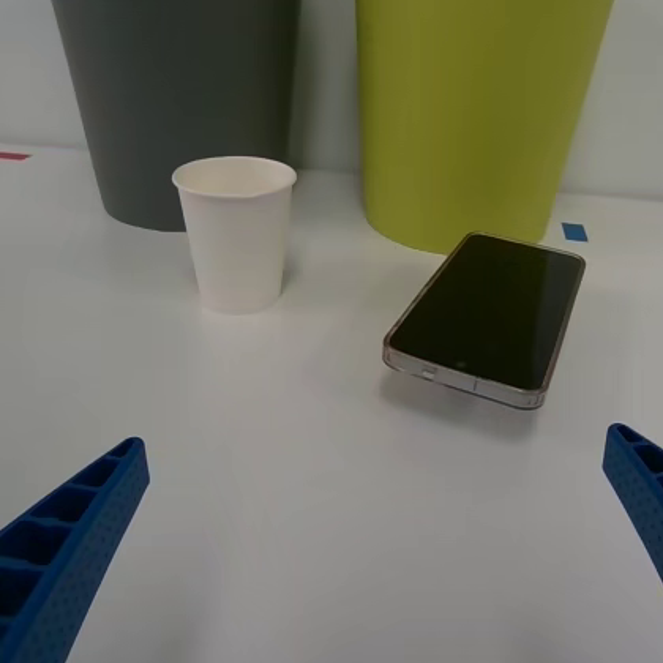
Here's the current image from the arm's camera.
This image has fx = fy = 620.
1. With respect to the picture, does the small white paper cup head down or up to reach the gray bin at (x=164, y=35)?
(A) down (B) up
(B) up
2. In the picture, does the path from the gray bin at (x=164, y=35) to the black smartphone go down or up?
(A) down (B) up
(A) down
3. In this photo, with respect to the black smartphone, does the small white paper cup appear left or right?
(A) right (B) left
(B) left
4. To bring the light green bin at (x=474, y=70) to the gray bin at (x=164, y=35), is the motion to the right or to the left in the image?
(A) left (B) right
(A) left
